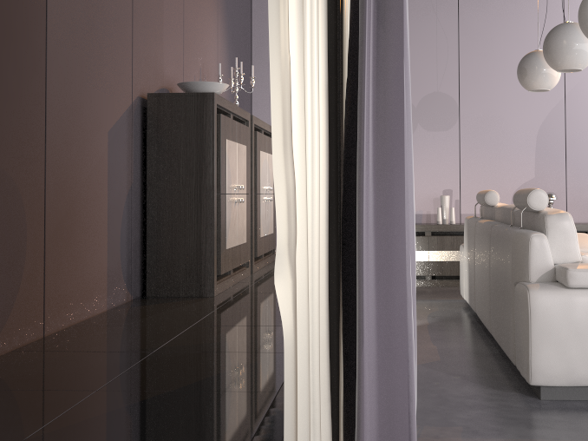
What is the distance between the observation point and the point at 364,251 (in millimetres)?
1587

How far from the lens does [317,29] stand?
4.50ft

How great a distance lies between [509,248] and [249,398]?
5.95 ft

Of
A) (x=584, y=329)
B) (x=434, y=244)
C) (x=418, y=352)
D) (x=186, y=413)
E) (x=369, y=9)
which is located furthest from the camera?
(x=434, y=244)

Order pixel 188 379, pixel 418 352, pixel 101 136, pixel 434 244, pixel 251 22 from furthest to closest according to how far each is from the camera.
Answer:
pixel 251 22 > pixel 434 244 > pixel 418 352 > pixel 101 136 > pixel 188 379

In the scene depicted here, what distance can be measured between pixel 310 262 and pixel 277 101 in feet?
1.11

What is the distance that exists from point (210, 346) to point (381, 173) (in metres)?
1.38

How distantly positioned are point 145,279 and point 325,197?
2.81m

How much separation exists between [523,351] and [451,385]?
15.0 inches

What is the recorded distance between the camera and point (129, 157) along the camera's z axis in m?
3.96

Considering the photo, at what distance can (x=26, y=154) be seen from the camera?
2.85m

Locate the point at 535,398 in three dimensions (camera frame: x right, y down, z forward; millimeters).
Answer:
(986, 723, 3124)

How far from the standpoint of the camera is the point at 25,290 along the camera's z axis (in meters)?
2.87

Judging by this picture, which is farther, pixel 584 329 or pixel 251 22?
pixel 251 22

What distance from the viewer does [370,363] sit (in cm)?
162

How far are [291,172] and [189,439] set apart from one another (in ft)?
2.64

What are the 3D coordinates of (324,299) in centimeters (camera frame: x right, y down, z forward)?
(6, 16, 160)

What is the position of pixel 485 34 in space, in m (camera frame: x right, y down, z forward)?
(1.82, -1.77, 7.13)

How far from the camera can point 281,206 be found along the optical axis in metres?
1.16

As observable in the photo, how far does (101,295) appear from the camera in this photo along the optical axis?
142 inches

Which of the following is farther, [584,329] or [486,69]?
[486,69]

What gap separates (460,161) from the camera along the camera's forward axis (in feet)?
23.7

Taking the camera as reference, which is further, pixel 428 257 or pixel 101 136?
pixel 428 257
